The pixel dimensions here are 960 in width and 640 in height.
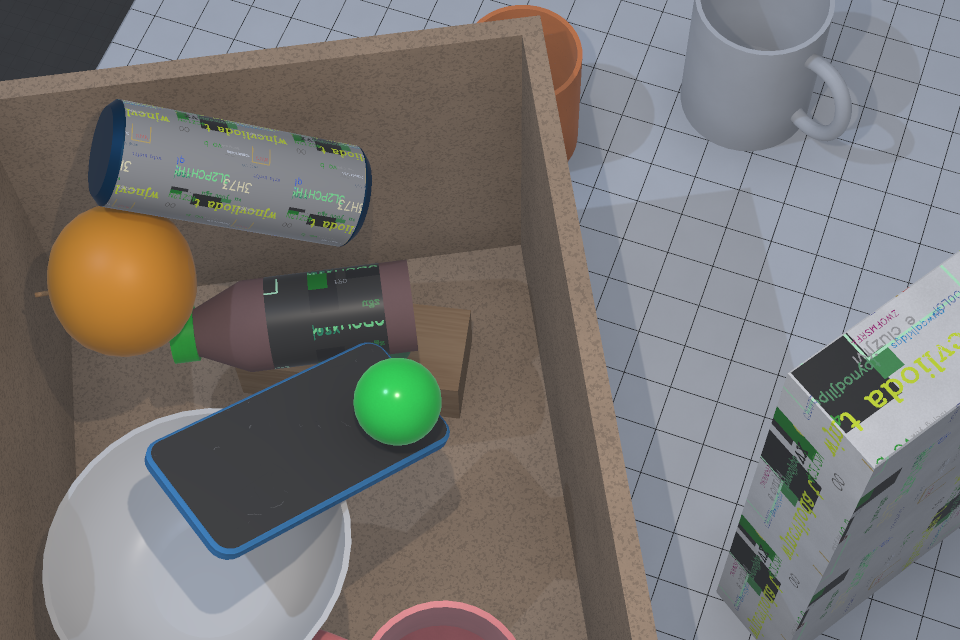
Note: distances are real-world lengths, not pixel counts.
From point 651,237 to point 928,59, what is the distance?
0.750 feet

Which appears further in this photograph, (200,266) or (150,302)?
(200,266)

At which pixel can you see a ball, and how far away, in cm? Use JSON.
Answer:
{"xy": [397, 401], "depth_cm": 83.3}

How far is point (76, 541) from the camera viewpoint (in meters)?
0.866

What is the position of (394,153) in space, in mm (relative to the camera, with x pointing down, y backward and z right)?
(-92, -973, -47)

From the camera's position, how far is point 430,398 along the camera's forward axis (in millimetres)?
841

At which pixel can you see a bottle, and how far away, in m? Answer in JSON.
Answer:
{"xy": [302, 318], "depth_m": 0.906}

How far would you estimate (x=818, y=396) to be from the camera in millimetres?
722

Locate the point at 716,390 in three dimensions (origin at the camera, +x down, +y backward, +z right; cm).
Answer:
(4.2, -104.2, 14.0)

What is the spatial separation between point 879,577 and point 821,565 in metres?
0.143

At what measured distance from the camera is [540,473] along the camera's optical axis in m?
1.015

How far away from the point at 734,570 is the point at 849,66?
380 millimetres

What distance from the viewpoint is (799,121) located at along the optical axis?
1.093 m

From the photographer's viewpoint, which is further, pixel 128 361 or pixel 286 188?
pixel 128 361

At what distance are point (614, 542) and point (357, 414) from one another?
15.1 centimetres

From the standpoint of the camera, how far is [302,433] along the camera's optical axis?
853 mm

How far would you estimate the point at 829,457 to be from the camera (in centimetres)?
74.0

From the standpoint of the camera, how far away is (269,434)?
2.777 feet
